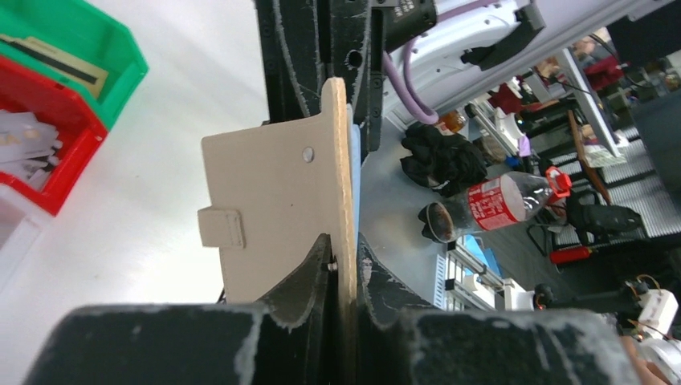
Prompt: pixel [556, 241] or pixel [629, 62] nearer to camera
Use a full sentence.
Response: Comparing how far pixel [556, 241] and pixel [629, 62] are from the camera, the nearer is pixel [629, 62].

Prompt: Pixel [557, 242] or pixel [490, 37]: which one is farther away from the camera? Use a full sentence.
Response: Comparing how far pixel [557, 242] and pixel [490, 37] are from the camera, the farther is pixel [557, 242].

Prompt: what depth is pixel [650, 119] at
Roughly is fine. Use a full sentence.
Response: The depth at pixel [650, 119] is 3554mm.

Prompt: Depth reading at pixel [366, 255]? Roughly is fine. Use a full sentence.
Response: Seen from the camera, pixel [366, 255] lies at a depth of 113mm.

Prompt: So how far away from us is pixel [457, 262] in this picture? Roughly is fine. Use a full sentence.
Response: From the lens, pixel [457, 262] is about 925mm away.

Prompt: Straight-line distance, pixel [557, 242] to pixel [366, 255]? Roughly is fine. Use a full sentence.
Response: The segment joining pixel [557, 242] and pixel [366, 255] has a length of 4723mm.

